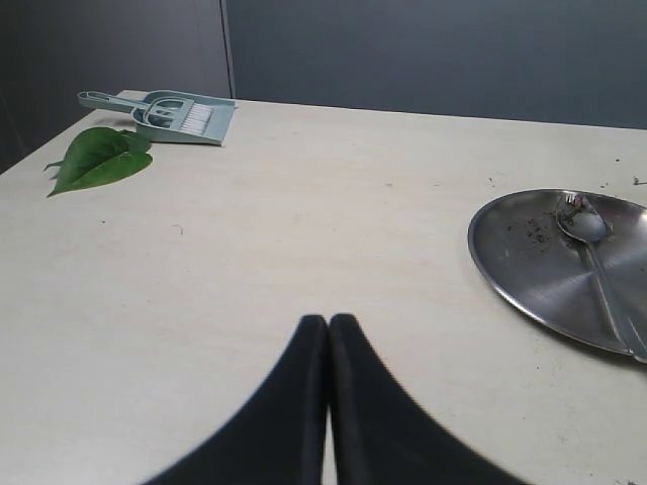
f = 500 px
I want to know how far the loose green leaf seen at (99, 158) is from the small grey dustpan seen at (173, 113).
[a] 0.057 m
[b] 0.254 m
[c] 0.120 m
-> [c] 0.120 m
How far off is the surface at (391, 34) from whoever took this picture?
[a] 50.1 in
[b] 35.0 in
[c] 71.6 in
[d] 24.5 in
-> [b] 35.0 in
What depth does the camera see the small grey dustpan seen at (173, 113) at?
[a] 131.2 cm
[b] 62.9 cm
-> [b] 62.9 cm
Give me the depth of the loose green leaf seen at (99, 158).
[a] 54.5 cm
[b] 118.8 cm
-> [a] 54.5 cm
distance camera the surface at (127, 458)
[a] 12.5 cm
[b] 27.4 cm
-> [b] 27.4 cm
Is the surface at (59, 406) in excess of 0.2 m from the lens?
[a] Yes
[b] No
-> [a] Yes
